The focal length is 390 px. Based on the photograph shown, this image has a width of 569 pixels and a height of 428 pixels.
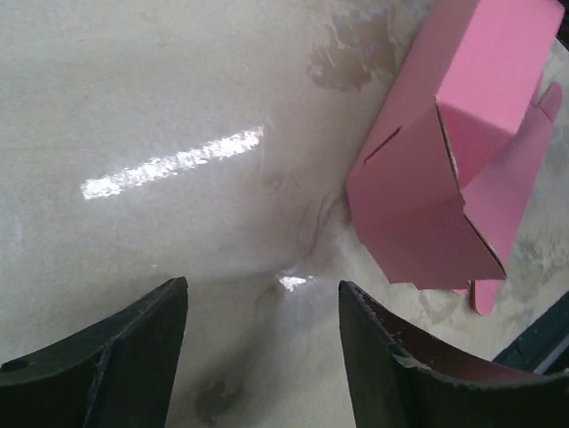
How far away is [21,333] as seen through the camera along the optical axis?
5.03 inches

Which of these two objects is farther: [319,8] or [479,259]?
[319,8]

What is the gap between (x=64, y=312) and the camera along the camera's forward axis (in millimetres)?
134

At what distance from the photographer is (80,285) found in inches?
5.39

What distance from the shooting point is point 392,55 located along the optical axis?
0.705 feet

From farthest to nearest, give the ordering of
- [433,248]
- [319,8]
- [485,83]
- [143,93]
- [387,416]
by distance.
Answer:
[319,8]
[143,93]
[433,248]
[485,83]
[387,416]

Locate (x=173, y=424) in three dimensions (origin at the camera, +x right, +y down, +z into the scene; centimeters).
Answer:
(-4.2, 8.0, 14.5)

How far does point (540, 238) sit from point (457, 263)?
17.7 cm

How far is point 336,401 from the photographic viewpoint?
17.7 centimetres

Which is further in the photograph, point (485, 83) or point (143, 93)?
point (143, 93)

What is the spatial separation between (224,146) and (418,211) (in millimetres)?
84

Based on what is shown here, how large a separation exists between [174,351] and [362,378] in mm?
63

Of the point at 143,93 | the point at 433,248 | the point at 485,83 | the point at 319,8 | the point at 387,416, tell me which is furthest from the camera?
the point at 319,8

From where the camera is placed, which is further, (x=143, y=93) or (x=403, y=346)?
(x=143, y=93)

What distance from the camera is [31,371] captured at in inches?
2.54

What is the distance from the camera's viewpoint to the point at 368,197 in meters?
0.159

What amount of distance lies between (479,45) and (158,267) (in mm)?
129

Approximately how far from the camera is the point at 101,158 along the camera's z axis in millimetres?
145

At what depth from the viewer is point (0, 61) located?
13.4 centimetres

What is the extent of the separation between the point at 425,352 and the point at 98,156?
0.128 m

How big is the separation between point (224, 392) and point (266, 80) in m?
0.136

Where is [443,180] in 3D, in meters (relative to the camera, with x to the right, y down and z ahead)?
(0.045, -0.009, 0.110)

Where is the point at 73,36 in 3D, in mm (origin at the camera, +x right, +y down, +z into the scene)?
(-79, -66, 145)
